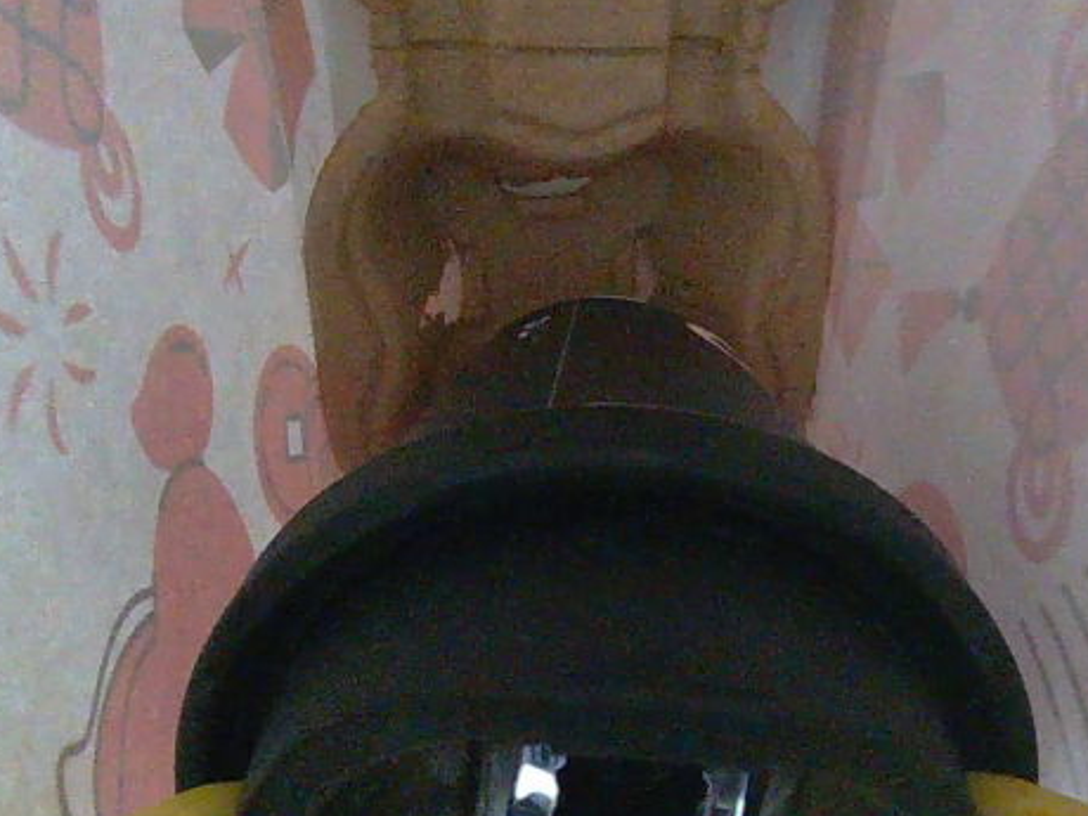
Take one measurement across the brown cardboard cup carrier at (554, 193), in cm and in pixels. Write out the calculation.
Physical size ≈ 9.5 cm
Endpoints: (313, 193), (821, 193)
Size in pixels = 821 − 313 = 508 px
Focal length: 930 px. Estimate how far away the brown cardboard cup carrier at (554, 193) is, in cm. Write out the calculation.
Depth = focal length × physical size ÷ size in pixels = 930 × 9.5 ÷ 508 = 17.4 cm
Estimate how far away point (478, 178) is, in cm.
17.5
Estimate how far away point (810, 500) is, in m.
0.079
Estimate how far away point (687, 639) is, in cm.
7.0
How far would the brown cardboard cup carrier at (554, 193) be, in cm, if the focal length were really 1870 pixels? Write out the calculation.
Depth = focal length × physical size ÷ size in pixels = 1870 × 9.5 ÷ 508 = 35.0 cm
